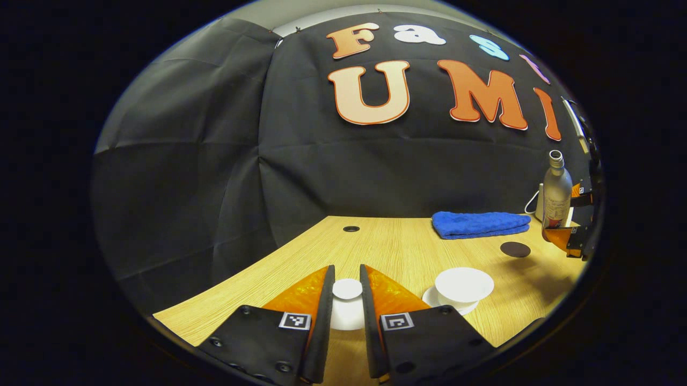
**Question:** Tell me which of point <374, 141> and point <211, 207> is more distant from the lens.
**Answer:** point <374, 141>

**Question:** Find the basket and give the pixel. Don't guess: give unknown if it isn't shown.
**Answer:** unknown

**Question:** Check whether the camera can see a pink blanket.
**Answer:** No

**Question:** How far away from the viewer does point <232, 182> sit? Report lengths in cm. Digits only.
**Answer:** 52.0

